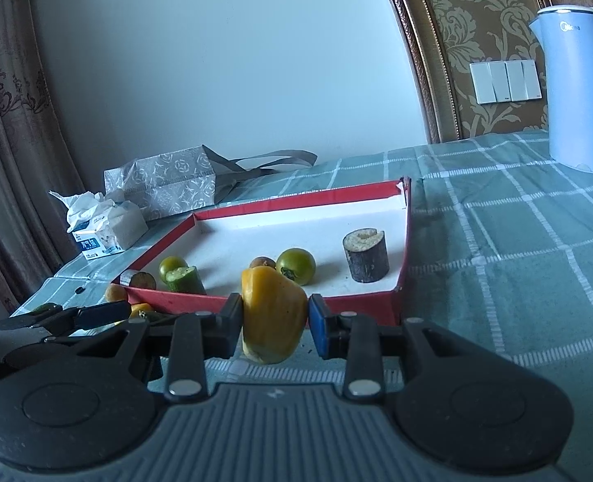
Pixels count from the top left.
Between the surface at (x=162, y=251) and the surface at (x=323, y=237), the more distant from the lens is the surface at (x=162, y=251).
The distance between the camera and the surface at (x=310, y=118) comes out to 72.3 centimeters.
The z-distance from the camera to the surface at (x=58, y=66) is 79.1 centimeters.
